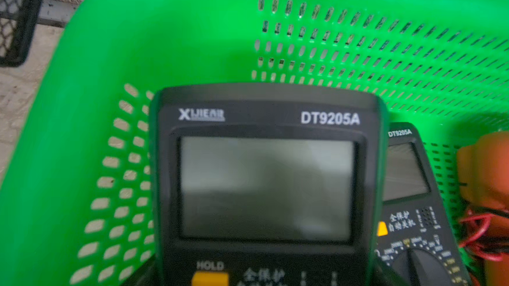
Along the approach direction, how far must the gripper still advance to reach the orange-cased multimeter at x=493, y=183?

0.050m.

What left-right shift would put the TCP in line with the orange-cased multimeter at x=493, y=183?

Right by 0.163m.

